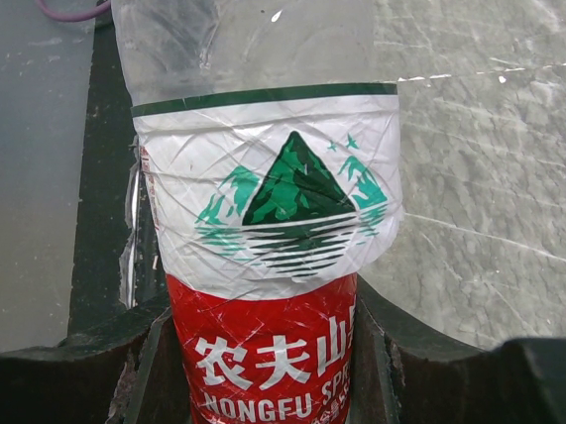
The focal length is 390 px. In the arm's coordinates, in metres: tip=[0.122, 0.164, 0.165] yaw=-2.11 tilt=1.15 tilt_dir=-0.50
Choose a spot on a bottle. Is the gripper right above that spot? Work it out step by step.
Bottle: pixel (269, 137)
Spot straight below the gripper: (275, 273)
Offset right in the image ≈ 0.011 m
Offset up in the image ≈ 0.010 m
Image right, in the arm's axes = (cos(yaw), sin(yaw)) = (cos(-2.11), sin(-2.11)) = (-0.513, -0.858)
Image up, in the arm's axes = (-sin(yaw), cos(yaw)) = (0.858, -0.513)
Move = offset right × image right + offset up × image up = 0.011 × (-0.513, -0.858) + 0.010 × (0.858, -0.513) = (0.003, -0.015) m
New position = tip + move = (0.122, 0.164) + (0.003, -0.015) = (0.125, 0.149) m
Length of the move = √(0.003² + (-0.015)²) = 0.015 m
Lined up (within 0.02 m)? 0.015 < 0.02, so yes
